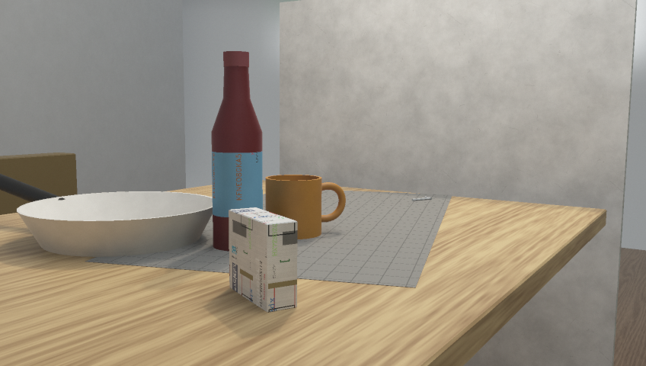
distance from the pan near [111, 232] to the mug near [302, 201] is roughly 0.23 m
The distance from the box near [263, 258] to the spot at [440, 101] is 0.91 m.
Depth-wise, the spot at [303, 229] exceeds the box near [263, 258] by 0.28 m.
The depth of the bottle near [235, 149] is 0.70 m.
The difference in camera distance, the mug near [302, 201] minus the pan near [111, 232], is 0.11 m.
